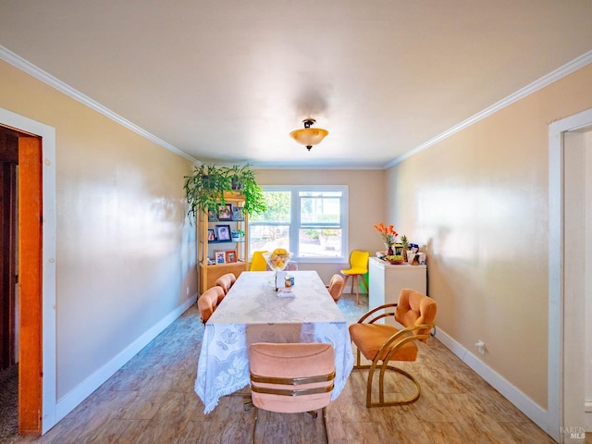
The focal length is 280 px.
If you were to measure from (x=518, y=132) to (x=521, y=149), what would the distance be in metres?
0.14

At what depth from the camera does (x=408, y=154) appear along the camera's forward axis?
14.0 feet

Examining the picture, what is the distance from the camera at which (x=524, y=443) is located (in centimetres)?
185

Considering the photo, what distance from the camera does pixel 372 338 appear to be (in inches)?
93.4

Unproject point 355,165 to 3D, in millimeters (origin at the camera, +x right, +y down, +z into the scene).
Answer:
(1115, -1063, 5250)

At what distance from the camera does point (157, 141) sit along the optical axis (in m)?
3.54

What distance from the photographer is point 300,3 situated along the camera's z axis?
1.27 meters

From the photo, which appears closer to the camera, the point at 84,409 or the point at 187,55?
the point at 187,55

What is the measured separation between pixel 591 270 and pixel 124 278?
3.94m

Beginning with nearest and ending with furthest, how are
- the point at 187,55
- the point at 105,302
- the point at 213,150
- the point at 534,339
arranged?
1. the point at 187,55
2. the point at 534,339
3. the point at 105,302
4. the point at 213,150

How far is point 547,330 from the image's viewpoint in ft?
6.45

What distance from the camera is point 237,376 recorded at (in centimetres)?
190

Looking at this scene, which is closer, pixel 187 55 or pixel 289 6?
pixel 289 6

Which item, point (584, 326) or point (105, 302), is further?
point (105, 302)

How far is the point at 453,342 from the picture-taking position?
308 centimetres

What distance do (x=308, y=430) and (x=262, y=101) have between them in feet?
8.31

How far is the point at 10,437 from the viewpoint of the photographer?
6.21ft

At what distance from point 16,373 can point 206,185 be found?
2.92 metres

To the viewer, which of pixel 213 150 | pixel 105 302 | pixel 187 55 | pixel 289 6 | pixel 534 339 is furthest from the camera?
pixel 213 150

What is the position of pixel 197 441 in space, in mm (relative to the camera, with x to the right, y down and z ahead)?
(-653, 1457, 1863)

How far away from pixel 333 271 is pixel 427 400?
325 cm

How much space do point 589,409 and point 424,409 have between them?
3.61ft

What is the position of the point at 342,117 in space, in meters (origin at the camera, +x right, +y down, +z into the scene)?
(0.46, -1.02, 2.75)
